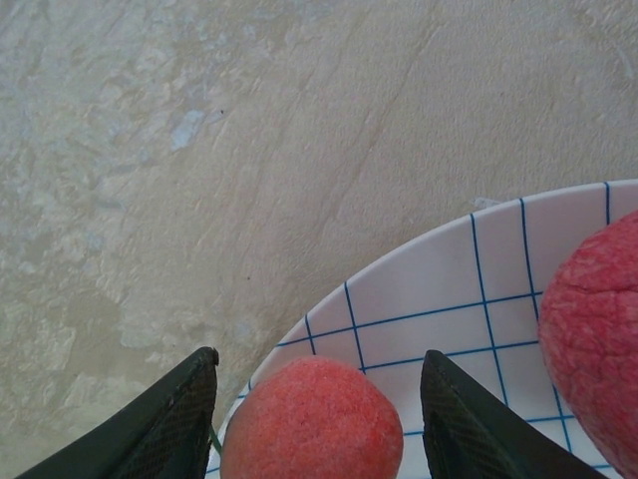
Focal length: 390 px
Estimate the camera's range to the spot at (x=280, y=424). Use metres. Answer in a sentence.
The range from the camera to the spot at (x=280, y=424) is 0.074 metres.
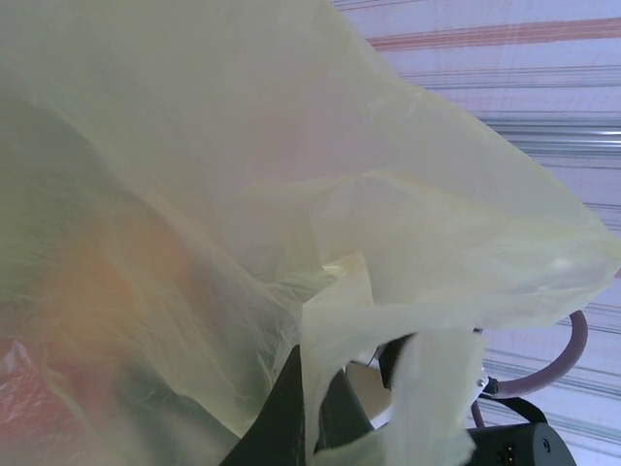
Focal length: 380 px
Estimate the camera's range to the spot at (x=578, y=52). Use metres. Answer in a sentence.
The range from the camera to the spot at (x=578, y=52) is 0.544 metres.
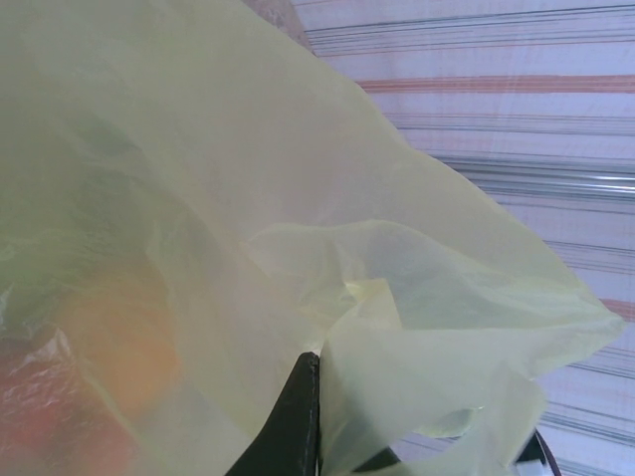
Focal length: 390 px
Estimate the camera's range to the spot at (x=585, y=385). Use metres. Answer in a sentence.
The range from the camera to the spot at (x=585, y=385) is 0.729 metres.
